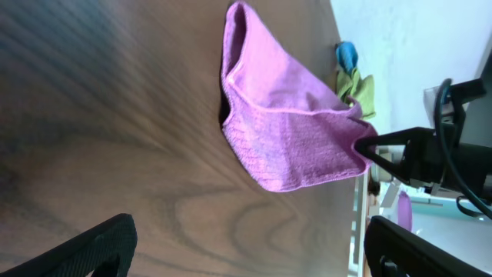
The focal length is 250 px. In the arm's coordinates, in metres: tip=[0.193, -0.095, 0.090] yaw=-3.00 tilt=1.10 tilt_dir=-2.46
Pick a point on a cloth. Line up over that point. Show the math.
Cloth: at (293, 130)
Where the gripper would land: (95, 195)
Offset right in the picture: about 0.258 m
Offset up in the picture: about 0.051 m
Picture right, in the arm's axes = (cos(yaw), sin(yaw)) = (cos(-3.00), sin(-3.00)) = (-0.990, -0.141)
Picture up, in the arm's axes = (-sin(yaw), cos(yaw)) = (0.141, -0.990)
Move = offset right * picture right + offset up * picture up = 0.258 * (-0.990, -0.141) + 0.051 * (0.141, -0.990) = (-0.248, -0.087) m
Goal = tip + move = (0.193, -0.095) + (-0.248, -0.087) = (-0.055, -0.182) m
Length of the move = sqrt((-0.248)^2 + (-0.087)^2) = 0.263 m
Lined up before the move (within 0.02 m)? 0.263 >= 0.02, so no
